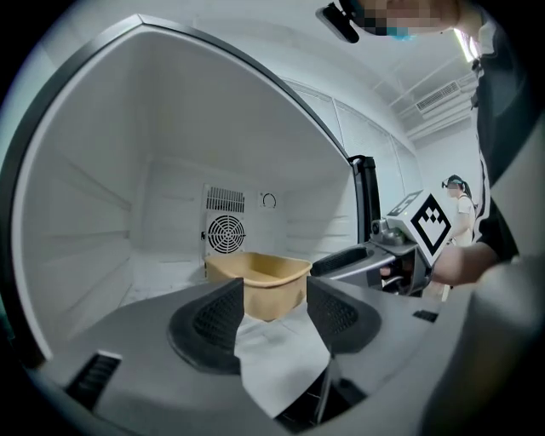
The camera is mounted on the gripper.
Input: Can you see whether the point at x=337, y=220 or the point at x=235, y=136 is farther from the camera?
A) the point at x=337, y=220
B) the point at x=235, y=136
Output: A
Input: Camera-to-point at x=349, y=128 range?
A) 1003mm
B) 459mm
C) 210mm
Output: A
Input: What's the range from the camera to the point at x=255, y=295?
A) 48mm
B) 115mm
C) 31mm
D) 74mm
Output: B
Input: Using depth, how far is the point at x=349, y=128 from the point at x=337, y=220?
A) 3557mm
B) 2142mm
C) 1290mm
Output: C
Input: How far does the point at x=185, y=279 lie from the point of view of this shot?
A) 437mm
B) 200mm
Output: B
